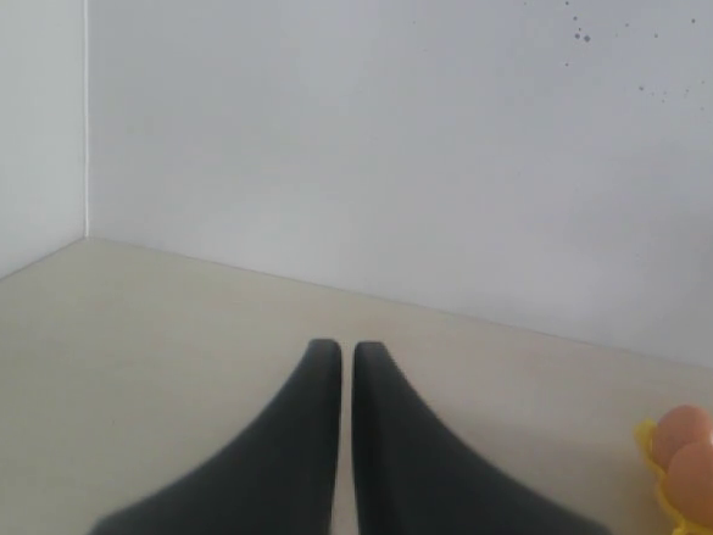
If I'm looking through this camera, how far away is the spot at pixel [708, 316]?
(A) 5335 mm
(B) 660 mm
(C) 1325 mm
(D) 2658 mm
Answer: B
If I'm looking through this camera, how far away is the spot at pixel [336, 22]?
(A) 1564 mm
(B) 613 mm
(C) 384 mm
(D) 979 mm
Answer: B
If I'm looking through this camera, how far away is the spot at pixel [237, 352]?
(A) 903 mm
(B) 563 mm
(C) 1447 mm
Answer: B
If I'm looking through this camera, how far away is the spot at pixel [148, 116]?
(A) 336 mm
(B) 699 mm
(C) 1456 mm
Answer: B
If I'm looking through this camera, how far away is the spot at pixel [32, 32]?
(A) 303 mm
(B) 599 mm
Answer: B
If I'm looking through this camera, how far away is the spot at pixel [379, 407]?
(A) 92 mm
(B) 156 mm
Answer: A
